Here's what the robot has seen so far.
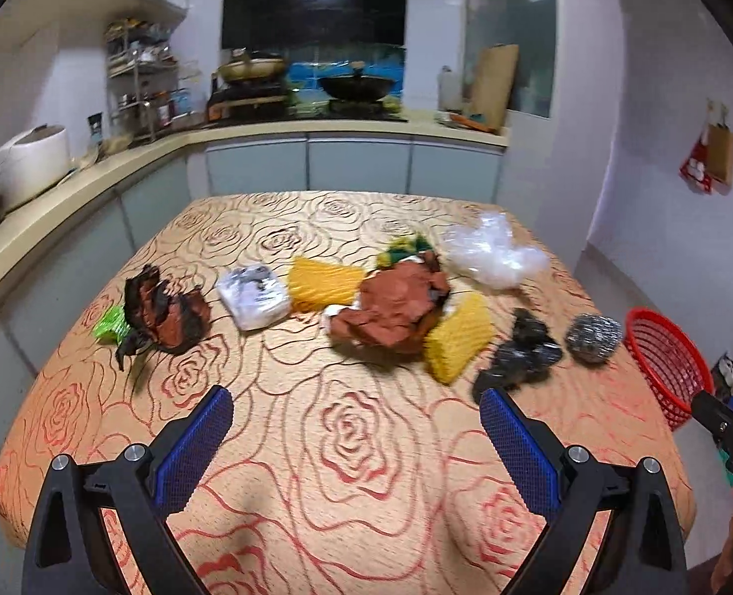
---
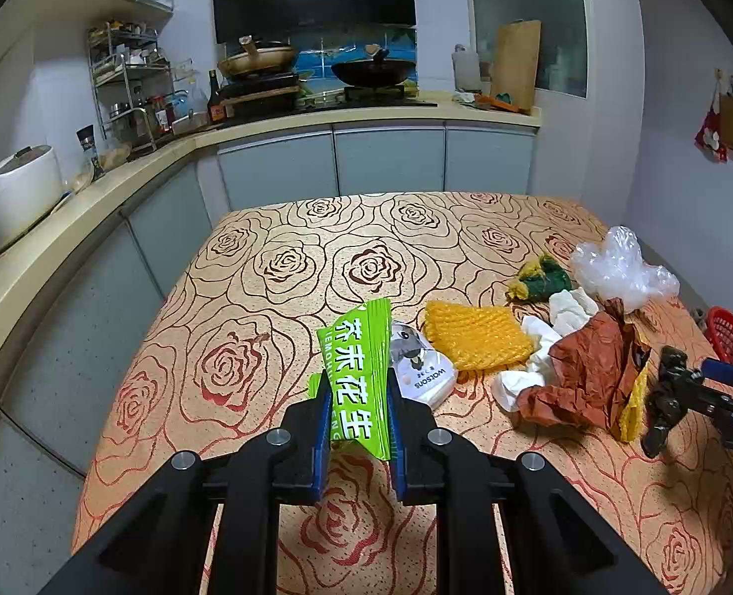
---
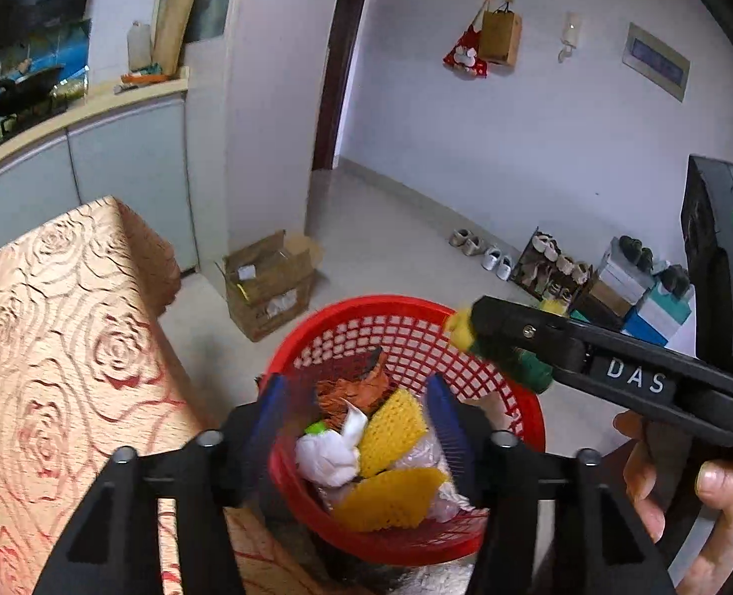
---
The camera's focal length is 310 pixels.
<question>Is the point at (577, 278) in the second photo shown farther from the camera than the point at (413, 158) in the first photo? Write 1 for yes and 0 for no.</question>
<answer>0</answer>
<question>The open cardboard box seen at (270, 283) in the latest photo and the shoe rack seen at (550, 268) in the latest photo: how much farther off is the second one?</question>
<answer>0.505 meters</answer>
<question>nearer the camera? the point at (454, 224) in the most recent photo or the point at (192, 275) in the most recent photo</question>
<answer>The point at (192, 275) in the most recent photo</answer>
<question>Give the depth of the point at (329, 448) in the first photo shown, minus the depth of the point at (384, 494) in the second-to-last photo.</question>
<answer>0.032 meters</answer>
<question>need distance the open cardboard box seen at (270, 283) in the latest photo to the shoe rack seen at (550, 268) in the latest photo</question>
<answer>1.356 meters</answer>
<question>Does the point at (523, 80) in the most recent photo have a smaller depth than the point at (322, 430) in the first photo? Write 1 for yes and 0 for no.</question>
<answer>0</answer>
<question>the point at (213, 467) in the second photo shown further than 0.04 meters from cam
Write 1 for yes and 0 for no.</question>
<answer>1</answer>
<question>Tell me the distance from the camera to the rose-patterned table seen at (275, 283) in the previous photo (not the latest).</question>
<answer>0.314 meters</answer>
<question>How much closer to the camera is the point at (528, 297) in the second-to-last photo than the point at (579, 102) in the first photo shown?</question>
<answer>0.405 meters</answer>
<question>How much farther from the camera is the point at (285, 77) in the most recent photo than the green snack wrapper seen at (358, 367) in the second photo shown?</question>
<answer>0.541 meters</answer>
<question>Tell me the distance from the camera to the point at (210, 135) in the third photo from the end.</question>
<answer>0.857 meters</answer>
